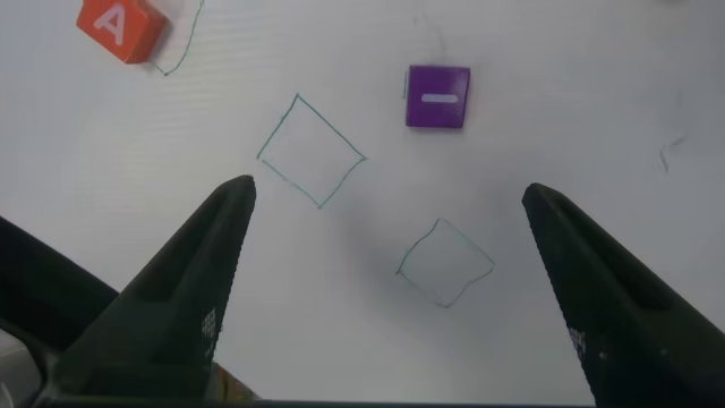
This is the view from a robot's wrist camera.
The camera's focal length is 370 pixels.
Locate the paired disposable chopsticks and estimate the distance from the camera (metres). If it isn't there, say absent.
absent
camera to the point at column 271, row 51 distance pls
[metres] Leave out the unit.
0.196
